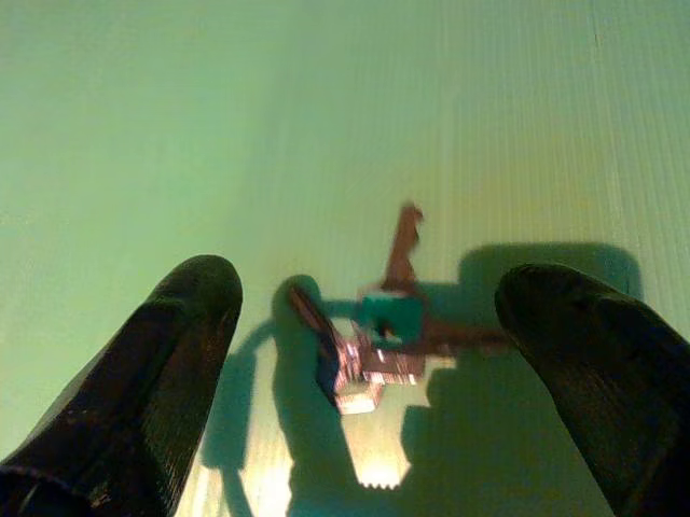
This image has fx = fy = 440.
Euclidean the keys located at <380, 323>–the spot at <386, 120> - 7.7 cm
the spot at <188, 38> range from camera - 19.5 cm
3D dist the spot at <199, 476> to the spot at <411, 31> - 17.3 cm
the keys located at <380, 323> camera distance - 12.8 cm
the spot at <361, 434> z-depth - 11.9 cm
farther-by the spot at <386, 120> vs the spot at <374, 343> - 3.4 cm
